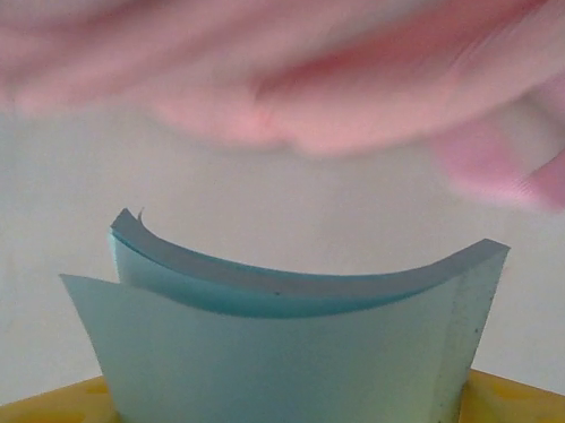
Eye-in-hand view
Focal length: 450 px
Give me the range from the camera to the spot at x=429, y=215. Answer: approximately 7.4 in
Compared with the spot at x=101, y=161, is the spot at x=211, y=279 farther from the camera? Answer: no
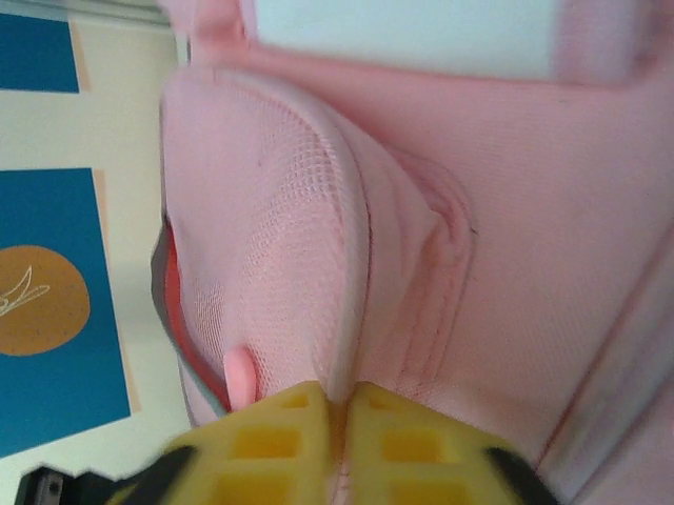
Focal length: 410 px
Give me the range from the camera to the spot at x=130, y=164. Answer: approximately 25.7 in
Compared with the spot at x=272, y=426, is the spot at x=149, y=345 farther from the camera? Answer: yes
